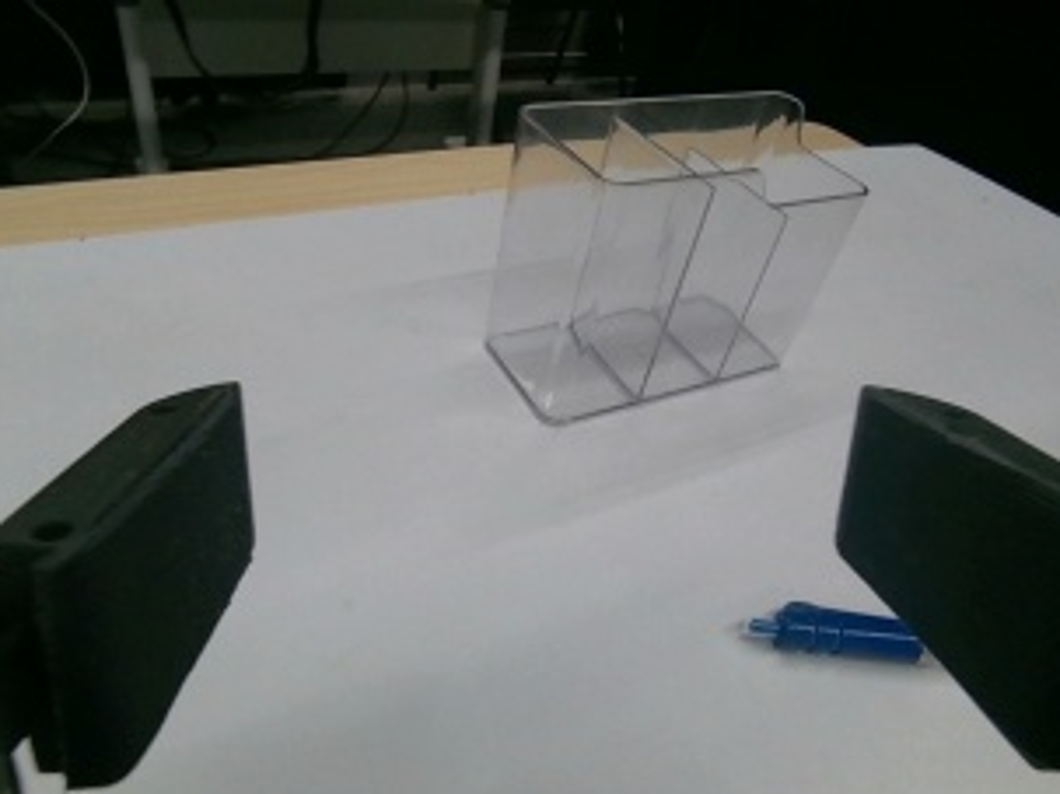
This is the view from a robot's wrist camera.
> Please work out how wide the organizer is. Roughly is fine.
13 cm
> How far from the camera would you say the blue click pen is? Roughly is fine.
23 cm
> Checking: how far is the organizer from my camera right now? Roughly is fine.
25 cm
